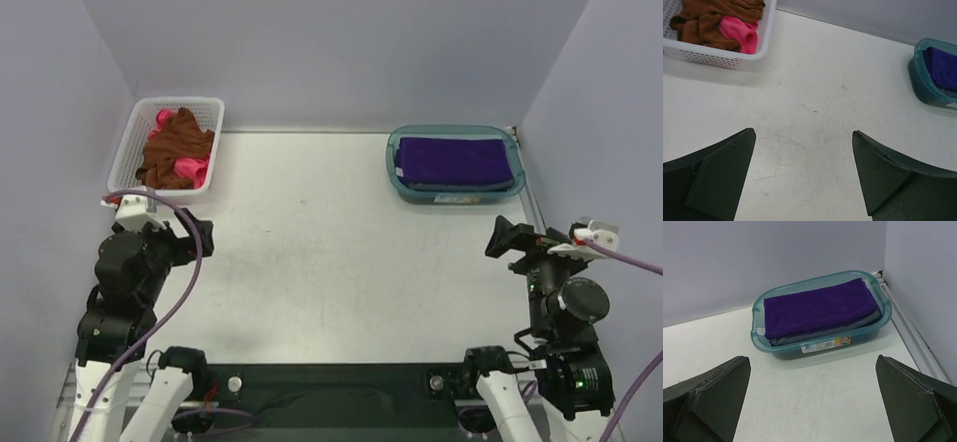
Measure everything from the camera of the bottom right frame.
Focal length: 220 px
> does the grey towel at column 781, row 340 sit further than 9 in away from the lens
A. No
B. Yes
B
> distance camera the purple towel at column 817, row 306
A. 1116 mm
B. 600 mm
B
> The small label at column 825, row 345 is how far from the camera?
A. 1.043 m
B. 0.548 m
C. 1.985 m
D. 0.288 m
B
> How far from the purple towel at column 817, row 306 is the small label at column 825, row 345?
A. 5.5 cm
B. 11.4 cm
B
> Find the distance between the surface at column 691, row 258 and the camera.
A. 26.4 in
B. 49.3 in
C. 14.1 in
A
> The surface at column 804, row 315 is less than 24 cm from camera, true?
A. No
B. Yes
A
